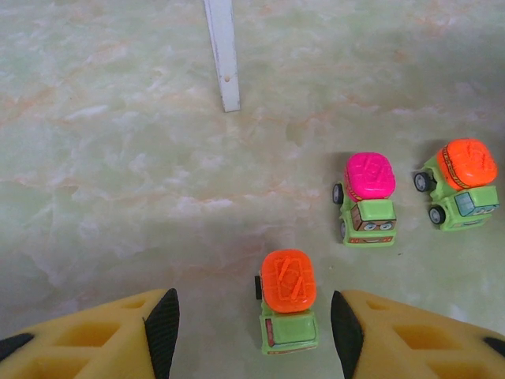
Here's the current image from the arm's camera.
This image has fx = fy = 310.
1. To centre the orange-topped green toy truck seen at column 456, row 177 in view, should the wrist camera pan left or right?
Right
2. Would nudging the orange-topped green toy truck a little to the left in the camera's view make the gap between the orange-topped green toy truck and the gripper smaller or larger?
Smaller
